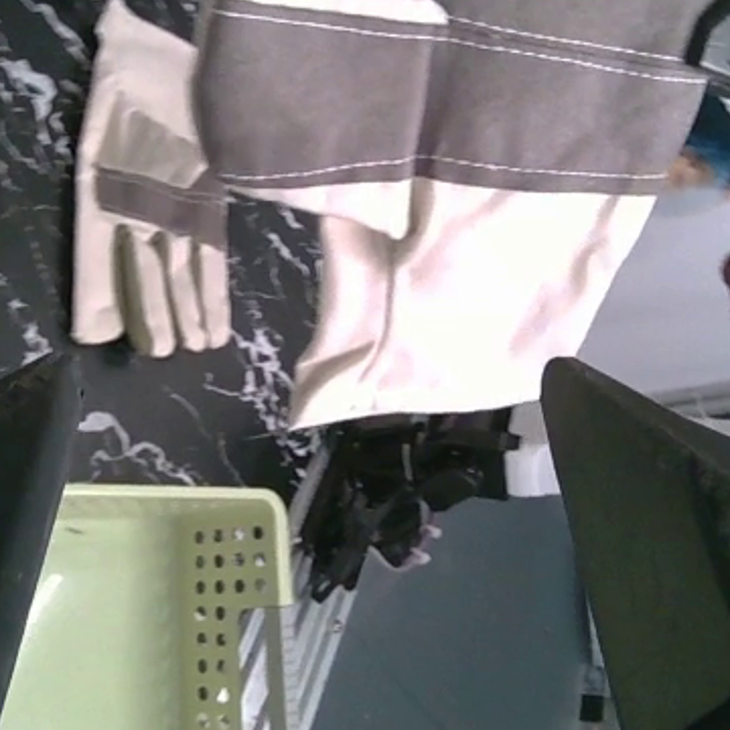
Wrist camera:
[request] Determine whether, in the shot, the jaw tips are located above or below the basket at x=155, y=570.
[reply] above
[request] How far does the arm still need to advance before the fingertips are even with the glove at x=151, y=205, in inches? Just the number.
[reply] 12.1
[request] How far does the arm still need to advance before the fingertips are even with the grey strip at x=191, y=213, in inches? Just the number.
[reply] 12.8
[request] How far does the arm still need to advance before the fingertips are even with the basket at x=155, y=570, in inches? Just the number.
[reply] 3.6
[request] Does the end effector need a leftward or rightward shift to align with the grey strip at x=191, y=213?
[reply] left
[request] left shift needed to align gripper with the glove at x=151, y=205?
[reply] yes
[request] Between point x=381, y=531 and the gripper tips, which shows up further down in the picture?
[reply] point x=381, y=531
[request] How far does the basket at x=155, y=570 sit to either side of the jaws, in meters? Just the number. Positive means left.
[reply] 0.097
